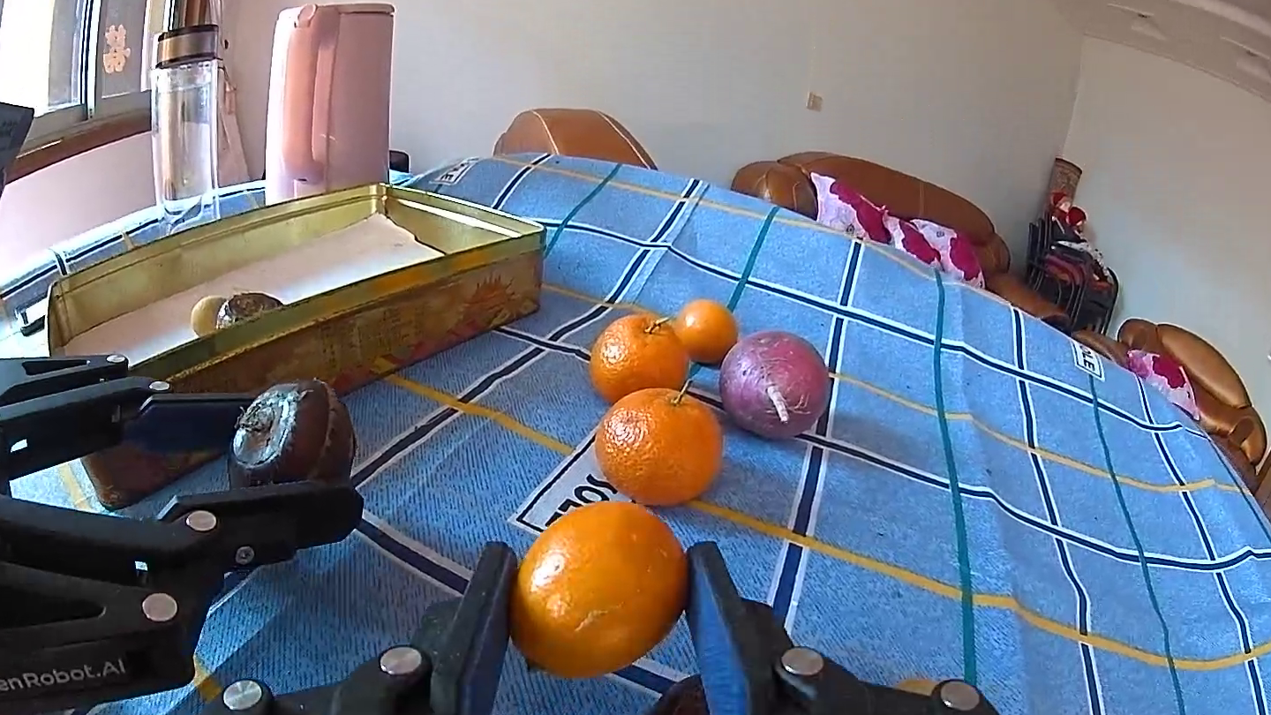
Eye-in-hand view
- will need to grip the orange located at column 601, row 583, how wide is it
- 0.040 m
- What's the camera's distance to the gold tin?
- 0.231 m
